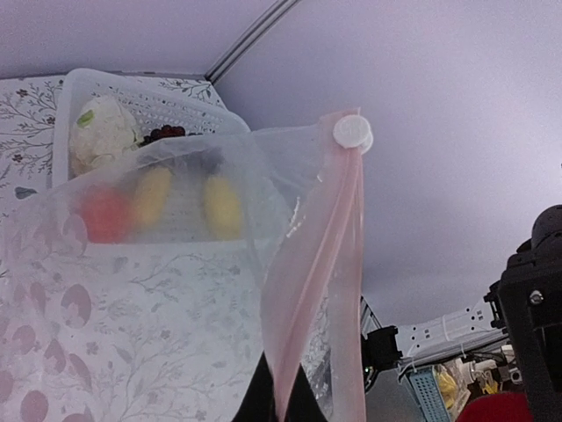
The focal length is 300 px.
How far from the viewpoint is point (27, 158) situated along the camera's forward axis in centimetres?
30.6

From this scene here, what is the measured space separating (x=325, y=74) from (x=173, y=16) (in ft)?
1.21

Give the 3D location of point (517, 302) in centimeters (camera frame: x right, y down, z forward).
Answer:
(10.9, 4.3, 10.1)

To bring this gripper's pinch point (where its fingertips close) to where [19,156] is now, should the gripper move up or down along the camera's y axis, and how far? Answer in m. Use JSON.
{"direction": "up", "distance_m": 0.120}

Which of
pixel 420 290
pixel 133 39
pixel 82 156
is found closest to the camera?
pixel 82 156

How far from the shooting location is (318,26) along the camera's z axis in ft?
2.08

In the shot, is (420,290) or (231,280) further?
(420,290)

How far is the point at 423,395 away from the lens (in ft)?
2.40

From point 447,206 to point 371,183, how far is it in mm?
191

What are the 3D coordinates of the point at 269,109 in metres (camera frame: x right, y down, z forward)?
(-0.024, -0.252, 0.748)

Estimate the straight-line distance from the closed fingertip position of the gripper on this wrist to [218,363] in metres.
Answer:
0.36

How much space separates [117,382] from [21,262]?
7.09 inches

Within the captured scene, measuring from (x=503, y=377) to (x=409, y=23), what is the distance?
100.6 cm

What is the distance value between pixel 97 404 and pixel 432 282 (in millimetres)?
732

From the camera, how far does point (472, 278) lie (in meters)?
0.62

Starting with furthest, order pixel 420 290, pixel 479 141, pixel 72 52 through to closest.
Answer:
pixel 420 290 > pixel 479 141 > pixel 72 52

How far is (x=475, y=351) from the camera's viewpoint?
638mm

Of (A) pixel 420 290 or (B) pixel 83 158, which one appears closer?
(B) pixel 83 158

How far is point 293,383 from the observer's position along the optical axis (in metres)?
0.07

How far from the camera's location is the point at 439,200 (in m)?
0.62

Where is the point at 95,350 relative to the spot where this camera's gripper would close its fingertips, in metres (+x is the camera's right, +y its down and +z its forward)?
(-0.214, 0.115, 0.184)

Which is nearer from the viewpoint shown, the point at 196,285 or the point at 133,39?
the point at 196,285

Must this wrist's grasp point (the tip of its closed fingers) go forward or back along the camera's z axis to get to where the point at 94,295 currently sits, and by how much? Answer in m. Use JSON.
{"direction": "forward", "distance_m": 0.216}

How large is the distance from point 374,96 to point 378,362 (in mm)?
570

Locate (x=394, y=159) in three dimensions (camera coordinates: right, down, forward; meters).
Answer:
(0.266, -0.109, 0.644)

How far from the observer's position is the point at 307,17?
2.093ft

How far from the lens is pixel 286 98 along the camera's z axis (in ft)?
2.36
